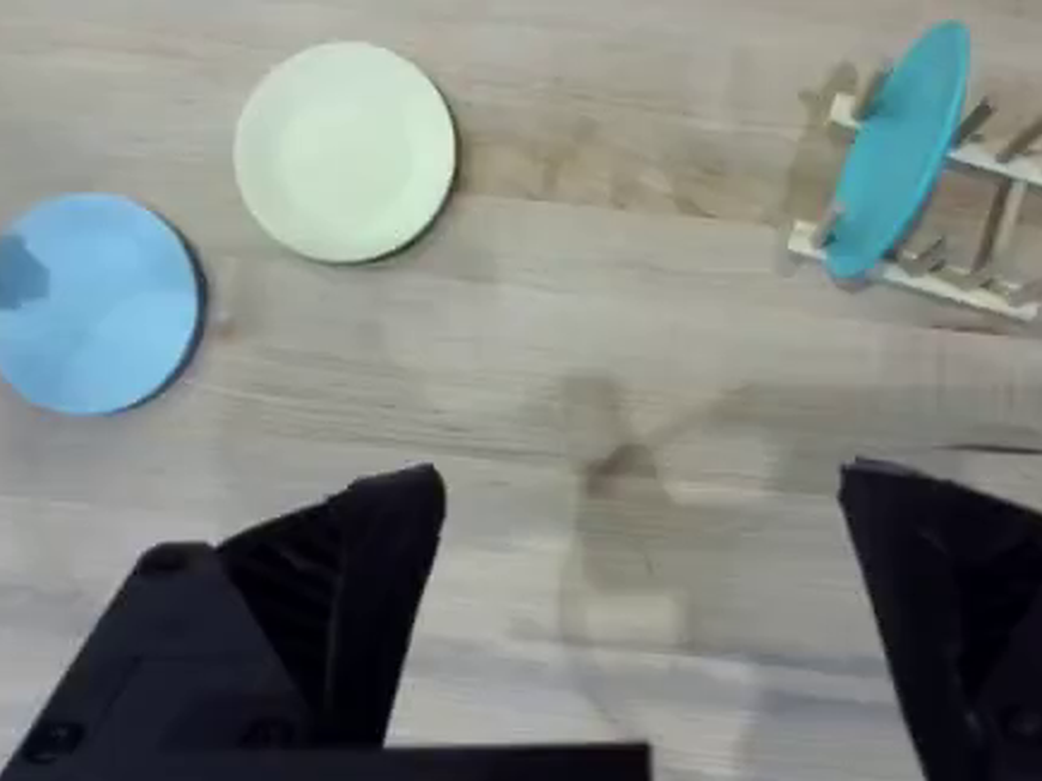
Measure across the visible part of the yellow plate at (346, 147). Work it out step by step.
Actual span ≈ 11.6 cm
Opposite edges: (233, 152), (456, 152)
Apparent span = 456 - 233 = 223 px
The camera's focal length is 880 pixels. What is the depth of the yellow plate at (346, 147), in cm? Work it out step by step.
Depth = focal length · actual span / apparent span = 880 · 11.6 / 223 = 45.8 cm
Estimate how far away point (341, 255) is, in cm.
44.9
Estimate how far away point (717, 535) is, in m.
0.45
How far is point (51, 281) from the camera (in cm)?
45.7
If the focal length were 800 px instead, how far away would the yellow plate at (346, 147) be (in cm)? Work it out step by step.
Depth = focal length · actual span / apparent span = 800 · 11.6 / 223 = 41.6 cm
